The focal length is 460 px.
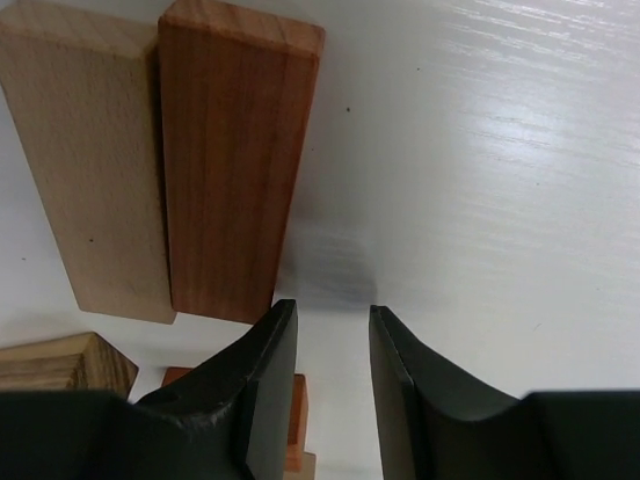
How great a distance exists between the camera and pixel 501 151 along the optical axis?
10.9cm

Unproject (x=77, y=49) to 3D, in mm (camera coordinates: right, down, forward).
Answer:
(-46, -36, 87)

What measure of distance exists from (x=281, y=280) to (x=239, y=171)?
2.15 inches

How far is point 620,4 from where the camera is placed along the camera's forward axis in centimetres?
8.5

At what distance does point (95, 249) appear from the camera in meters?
0.126

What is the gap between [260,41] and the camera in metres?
0.083

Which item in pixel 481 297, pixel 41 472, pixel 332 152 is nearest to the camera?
pixel 41 472

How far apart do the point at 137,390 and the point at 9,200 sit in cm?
11.3

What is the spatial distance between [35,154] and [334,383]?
140 mm

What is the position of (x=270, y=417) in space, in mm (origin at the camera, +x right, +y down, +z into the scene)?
(-9, 34, 88)

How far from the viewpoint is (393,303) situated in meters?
0.153

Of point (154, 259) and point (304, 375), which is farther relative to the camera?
point (304, 375)

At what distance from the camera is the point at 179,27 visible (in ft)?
0.270

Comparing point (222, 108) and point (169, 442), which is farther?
point (222, 108)

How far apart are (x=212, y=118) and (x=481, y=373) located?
14.7 centimetres

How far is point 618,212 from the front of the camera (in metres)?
0.119

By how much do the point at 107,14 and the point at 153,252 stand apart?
0.190 feet

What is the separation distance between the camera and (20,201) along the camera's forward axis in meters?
0.134

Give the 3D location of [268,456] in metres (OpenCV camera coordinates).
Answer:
(-0.010, 0.041, 0.086)

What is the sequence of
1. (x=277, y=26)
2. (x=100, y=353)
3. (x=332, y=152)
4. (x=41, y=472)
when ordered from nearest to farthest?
(x=41, y=472) → (x=277, y=26) → (x=332, y=152) → (x=100, y=353)

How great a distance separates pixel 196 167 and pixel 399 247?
0.063 m

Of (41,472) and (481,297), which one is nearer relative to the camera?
(41,472)

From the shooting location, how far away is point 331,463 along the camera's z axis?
0.852 feet
